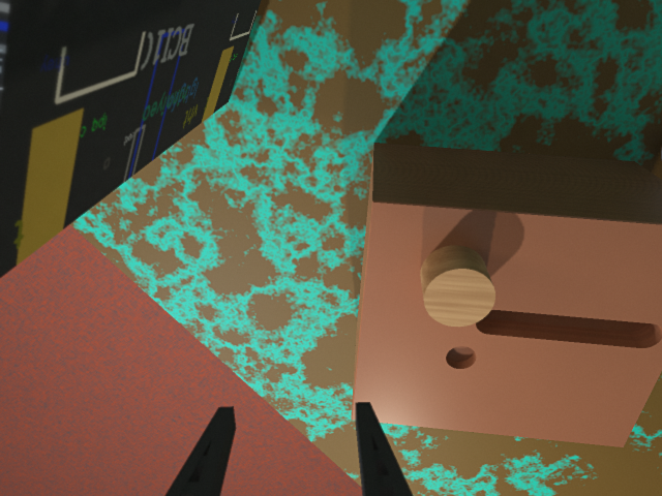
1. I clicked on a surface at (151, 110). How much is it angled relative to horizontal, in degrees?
About 90°
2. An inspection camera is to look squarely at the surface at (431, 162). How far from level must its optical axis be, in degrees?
About 0°
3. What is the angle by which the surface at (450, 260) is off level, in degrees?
About 90°
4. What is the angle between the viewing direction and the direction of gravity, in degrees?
About 29°
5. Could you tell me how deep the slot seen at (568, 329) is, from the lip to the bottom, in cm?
About 1 cm
